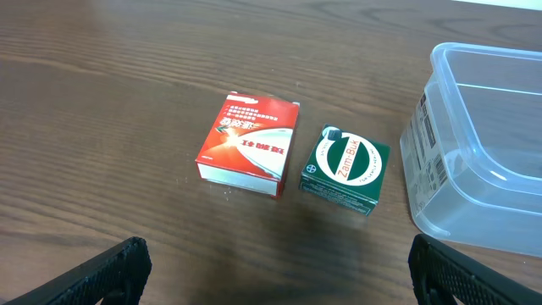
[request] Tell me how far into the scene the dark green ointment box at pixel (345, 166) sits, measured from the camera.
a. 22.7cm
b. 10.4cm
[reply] a
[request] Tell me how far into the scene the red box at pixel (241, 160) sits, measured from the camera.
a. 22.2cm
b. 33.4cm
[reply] a
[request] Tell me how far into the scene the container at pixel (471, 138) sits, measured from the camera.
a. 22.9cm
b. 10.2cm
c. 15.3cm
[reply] c
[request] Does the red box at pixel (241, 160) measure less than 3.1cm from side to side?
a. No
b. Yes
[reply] a
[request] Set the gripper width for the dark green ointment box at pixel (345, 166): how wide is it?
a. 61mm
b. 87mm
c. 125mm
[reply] a
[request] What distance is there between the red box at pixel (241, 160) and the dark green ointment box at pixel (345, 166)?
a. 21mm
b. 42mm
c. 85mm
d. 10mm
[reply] c
